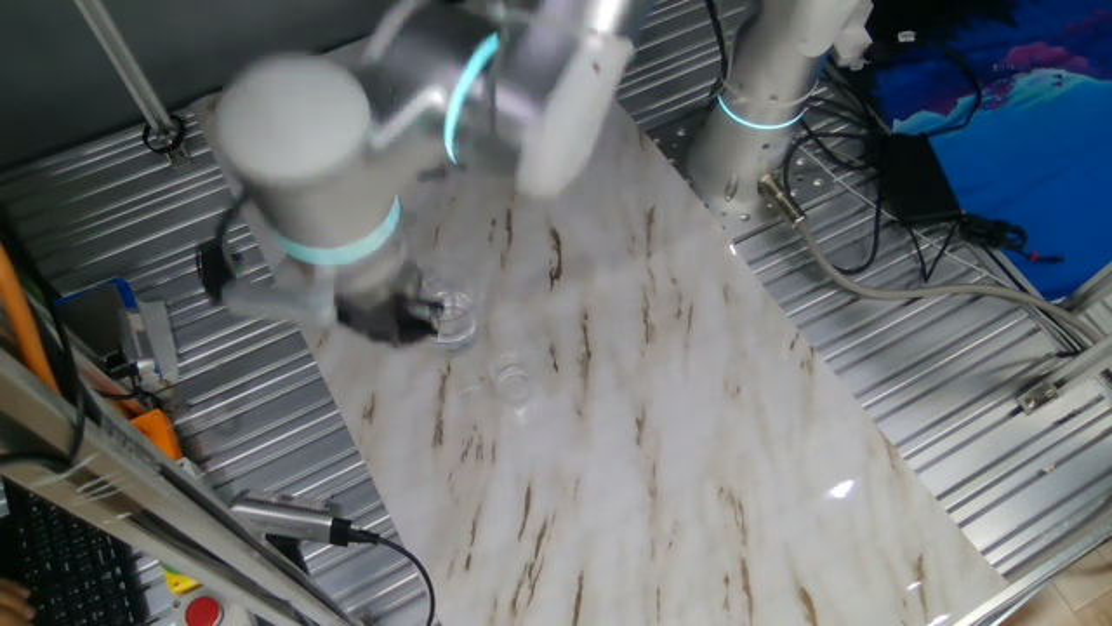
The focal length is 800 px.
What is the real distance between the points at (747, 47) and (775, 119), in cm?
11.5
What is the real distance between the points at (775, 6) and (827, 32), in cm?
7.6
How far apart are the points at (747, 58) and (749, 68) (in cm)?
1.4
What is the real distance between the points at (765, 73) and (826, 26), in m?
0.095
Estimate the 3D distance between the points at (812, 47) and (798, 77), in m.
0.049
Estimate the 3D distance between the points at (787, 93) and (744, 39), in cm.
9.0
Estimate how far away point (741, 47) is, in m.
1.008
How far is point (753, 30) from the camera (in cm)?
97.8
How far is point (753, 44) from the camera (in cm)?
98.6
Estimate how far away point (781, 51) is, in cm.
96.5
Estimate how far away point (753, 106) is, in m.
1.054
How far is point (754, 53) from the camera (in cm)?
99.0
